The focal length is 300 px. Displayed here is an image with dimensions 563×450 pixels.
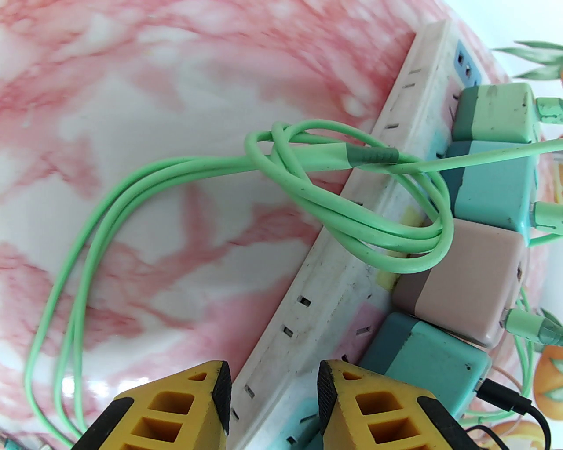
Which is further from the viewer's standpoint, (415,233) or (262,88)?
(262,88)

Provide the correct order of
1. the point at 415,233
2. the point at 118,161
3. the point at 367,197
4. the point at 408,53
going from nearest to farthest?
the point at 415,233 → the point at 118,161 → the point at 367,197 → the point at 408,53

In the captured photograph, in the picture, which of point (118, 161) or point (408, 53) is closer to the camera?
point (118, 161)

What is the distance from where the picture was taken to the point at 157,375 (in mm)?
102

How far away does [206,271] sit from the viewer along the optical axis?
0.354 ft

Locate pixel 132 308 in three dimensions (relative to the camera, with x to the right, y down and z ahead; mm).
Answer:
(-51, 30, 96)

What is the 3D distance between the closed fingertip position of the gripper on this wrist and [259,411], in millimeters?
21

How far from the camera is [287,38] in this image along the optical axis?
11.1 cm

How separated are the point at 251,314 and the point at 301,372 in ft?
0.110

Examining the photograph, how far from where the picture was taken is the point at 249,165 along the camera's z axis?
0.104 m

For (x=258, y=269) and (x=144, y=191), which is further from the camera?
(x=258, y=269)

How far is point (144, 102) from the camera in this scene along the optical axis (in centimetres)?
9.1

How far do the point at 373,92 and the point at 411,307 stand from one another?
0.105 metres

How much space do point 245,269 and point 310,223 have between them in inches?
1.32

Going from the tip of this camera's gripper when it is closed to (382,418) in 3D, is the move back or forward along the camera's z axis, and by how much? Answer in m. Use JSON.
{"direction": "back", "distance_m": 0.037}

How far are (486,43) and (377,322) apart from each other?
37.4 centimetres

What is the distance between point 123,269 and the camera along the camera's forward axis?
0.308ft

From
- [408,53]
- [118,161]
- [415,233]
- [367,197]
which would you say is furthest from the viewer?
[408,53]

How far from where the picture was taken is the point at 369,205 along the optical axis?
4.24 inches

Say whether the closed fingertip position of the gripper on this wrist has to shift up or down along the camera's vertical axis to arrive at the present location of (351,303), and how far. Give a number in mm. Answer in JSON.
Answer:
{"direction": "up", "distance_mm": 19}

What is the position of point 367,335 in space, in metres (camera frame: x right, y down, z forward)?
(0.037, 0.042, 0.107)

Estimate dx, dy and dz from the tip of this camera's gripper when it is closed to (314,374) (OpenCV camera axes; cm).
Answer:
(2.0, 0.7, 0.4)

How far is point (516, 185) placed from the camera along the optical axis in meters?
0.086

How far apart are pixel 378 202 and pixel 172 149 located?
7.6 centimetres

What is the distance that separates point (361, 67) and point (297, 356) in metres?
0.135

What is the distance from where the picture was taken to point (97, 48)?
7.9 cm

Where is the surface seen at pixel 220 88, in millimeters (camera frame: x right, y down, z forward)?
(-20, -52, 102)
